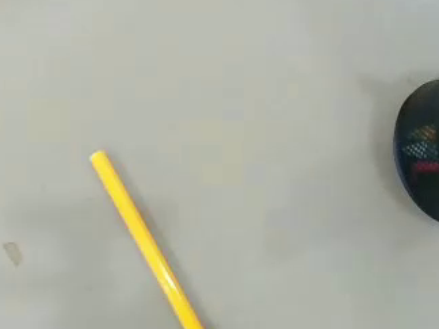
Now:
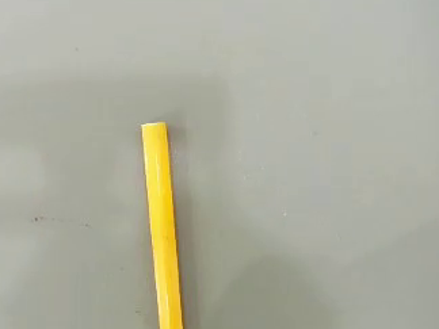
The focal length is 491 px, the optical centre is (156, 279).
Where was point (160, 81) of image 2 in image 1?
[154, 108]
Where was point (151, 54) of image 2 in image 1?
[147, 93]
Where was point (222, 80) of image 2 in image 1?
[191, 103]
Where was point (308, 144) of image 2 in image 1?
[247, 134]
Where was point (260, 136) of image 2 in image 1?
[218, 133]
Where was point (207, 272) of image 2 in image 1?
[197, 220]
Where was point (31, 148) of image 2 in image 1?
[81, 155]
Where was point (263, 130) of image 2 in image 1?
[219, 129]
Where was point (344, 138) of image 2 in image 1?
[270, 127]
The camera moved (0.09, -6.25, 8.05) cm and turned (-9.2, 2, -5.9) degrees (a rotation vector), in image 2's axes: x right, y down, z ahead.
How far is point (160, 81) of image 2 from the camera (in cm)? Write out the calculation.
Same point in image 1: (154, 108)
Lens distortion: too large to triangulate
Estimated depth ≈ 13.4 cm
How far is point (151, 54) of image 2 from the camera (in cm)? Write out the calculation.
Same point in image 1: (147, 93)
Lens distortion: too large to triangulate
Estimated depth ≈ 13.2 cm
